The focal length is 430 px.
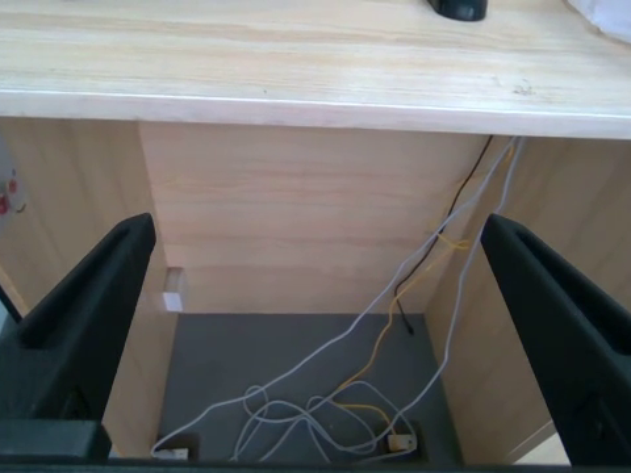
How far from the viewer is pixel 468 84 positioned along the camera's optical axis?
1.106 ft

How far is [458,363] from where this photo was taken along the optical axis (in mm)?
1117

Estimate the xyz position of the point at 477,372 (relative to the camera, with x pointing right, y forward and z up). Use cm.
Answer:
(37.6, 102.7, -31.9)

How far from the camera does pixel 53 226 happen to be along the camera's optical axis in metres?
0.497

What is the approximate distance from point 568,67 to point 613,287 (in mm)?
425

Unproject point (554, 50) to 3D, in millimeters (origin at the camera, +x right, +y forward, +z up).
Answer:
(212, 402, 166)

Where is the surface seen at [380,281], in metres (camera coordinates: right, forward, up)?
(0.177, 1.214, -0.128)

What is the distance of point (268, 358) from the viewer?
1.175 m

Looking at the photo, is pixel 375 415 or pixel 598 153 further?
pixel 375 415

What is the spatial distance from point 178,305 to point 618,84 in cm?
99.1

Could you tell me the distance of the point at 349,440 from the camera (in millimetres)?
1070

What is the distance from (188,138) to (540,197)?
0.676 m

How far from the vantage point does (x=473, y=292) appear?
1.040 meters

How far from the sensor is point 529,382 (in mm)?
847

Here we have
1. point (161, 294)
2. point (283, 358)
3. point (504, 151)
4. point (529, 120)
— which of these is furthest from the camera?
point (283, 358)

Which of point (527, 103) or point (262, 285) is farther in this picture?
point (262, 285)

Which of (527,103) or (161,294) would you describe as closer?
(527,103)

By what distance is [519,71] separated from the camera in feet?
1.194

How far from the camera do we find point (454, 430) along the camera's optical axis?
112.1 cm

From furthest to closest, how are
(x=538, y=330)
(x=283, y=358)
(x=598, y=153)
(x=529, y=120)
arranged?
(x=283, y=358), (x=598, y=153), (x=529, y=120), (x=538, y=330)

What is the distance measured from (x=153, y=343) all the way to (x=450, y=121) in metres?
0.877

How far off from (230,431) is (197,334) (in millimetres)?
279

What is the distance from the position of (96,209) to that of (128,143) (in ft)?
0.592
